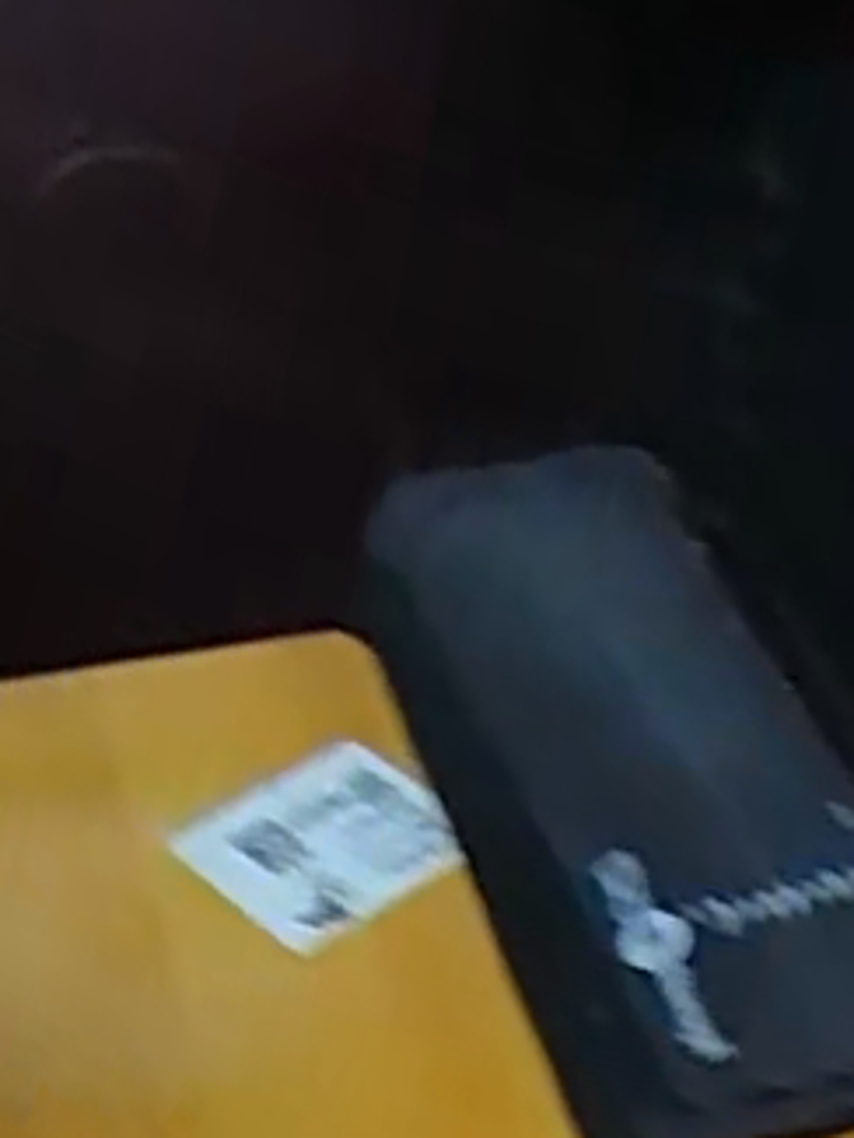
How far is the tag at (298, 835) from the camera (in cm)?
47.8
